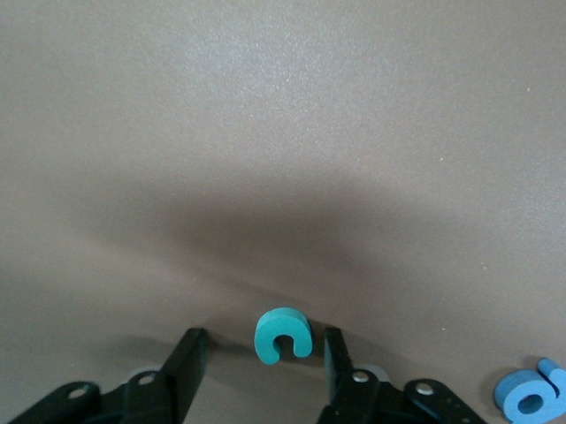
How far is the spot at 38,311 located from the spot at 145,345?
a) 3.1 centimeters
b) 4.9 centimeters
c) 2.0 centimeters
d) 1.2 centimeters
b
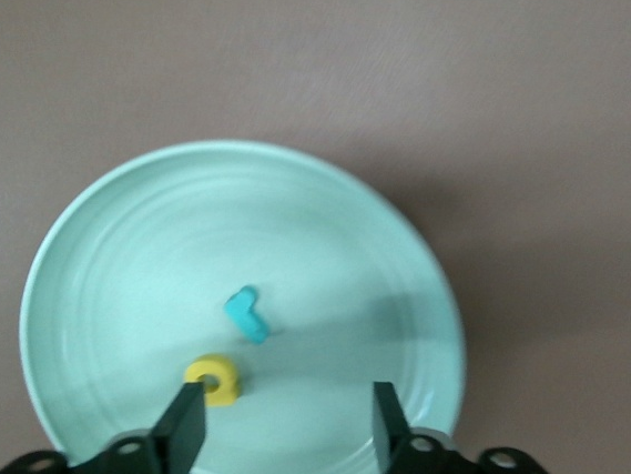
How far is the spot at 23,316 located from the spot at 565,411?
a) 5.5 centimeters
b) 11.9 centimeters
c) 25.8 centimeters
c
